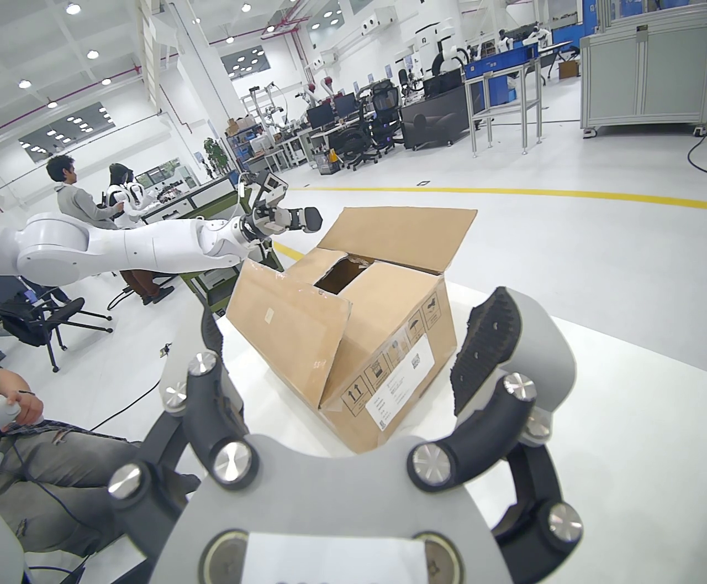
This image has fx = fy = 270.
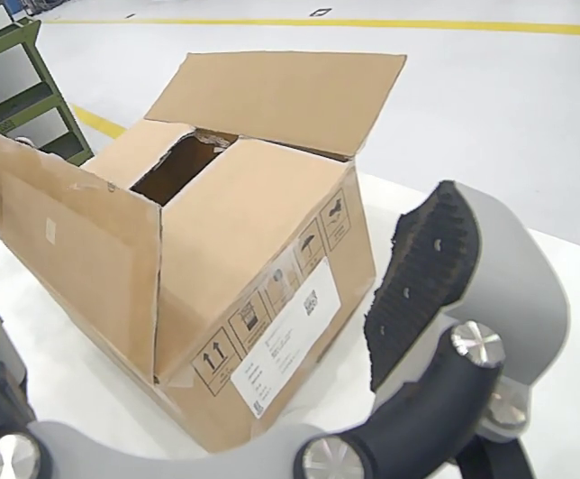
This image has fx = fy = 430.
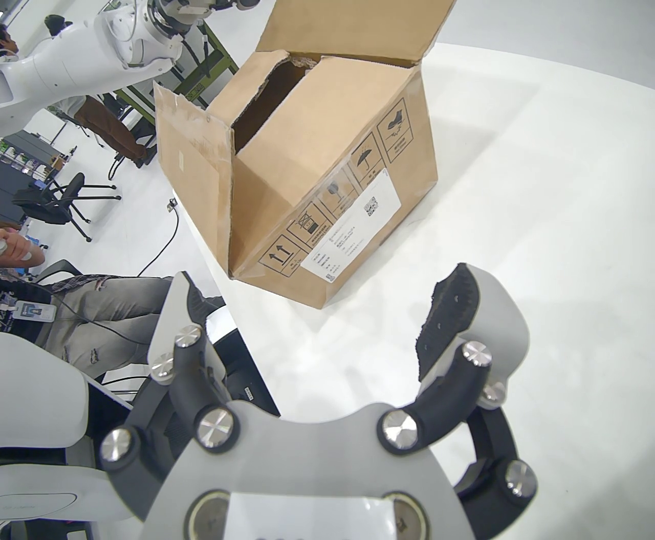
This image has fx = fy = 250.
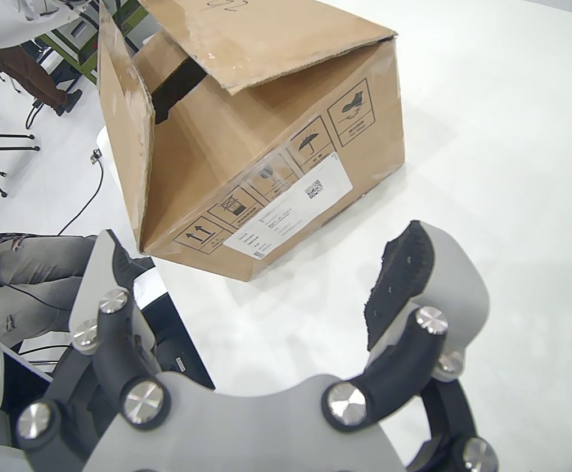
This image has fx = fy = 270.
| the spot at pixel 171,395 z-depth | 6.0 cm. |
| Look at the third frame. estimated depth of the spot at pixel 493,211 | 27.3 cm. |
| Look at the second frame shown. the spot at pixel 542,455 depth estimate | 36.0 cm. |
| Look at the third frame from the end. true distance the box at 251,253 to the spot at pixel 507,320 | 26.0 cm. |
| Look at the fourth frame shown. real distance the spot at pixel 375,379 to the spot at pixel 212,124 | 21.6 cm. |
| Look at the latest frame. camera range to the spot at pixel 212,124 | 21.7 cm. |
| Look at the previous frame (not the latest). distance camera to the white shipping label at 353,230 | 27.3 cm. |
